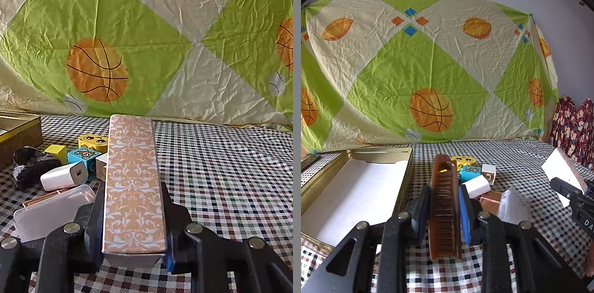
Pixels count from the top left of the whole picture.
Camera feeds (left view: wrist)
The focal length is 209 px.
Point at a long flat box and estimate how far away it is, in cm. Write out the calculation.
Location: (132, 172)
Edges: (105, 189), (162, 192)
Span in pixels = √((162 - 105)² + (192 - 189)²) = 57 px
True span ≈ 2.5 cm
Distance from the camera = focal length × true span / span in pixels = 209 × 2.5 / 57 = 9.2 cm
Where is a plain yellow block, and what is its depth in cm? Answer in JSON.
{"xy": [56, 151], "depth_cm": 28.6}
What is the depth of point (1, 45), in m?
0.473
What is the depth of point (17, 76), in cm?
51.7
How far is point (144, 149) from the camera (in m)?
0.104
